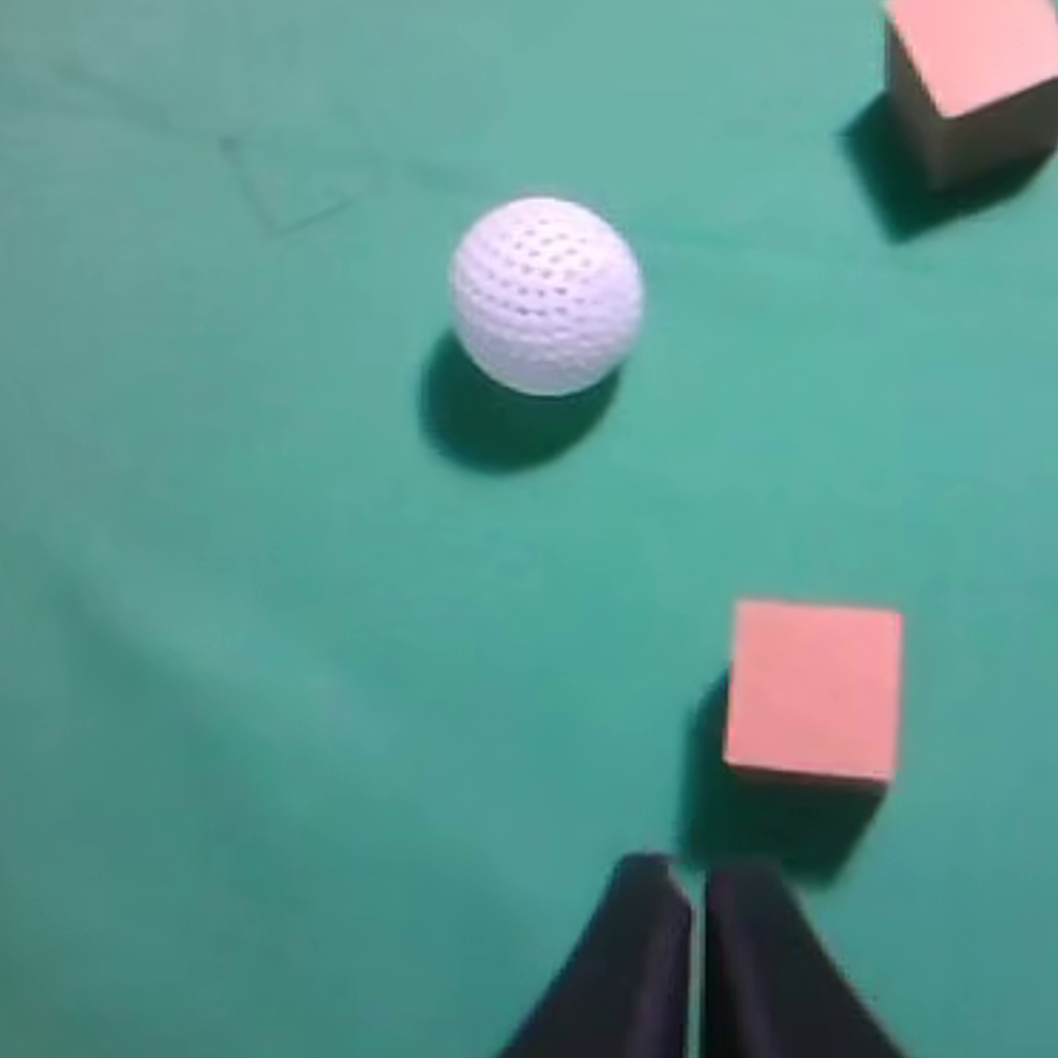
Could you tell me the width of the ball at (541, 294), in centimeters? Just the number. 4
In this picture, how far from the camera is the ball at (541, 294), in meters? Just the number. 0.28
